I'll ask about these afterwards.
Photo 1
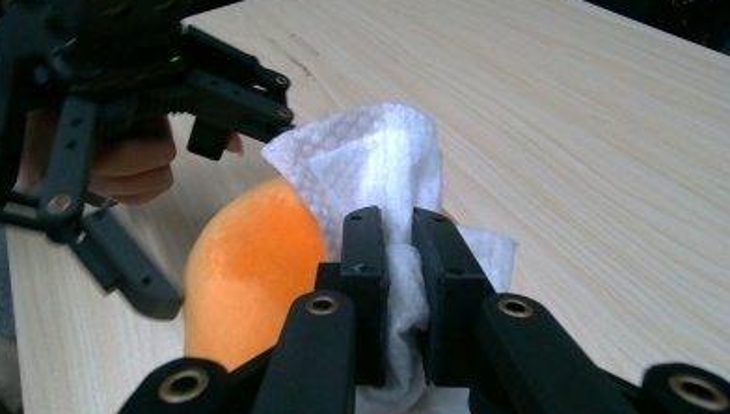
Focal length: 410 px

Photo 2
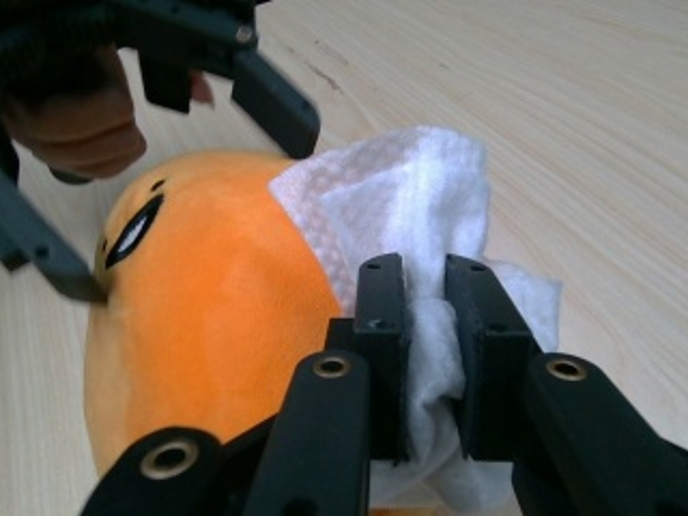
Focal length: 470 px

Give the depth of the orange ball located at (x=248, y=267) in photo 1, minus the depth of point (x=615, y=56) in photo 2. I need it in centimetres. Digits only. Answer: -22.1
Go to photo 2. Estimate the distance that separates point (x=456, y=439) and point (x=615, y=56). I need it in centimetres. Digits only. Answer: 36.0
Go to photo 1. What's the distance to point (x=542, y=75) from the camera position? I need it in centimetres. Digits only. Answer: 37.4
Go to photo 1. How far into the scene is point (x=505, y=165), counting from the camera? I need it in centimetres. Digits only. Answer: 29.8
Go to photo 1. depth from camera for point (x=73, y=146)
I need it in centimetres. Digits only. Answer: 13.7
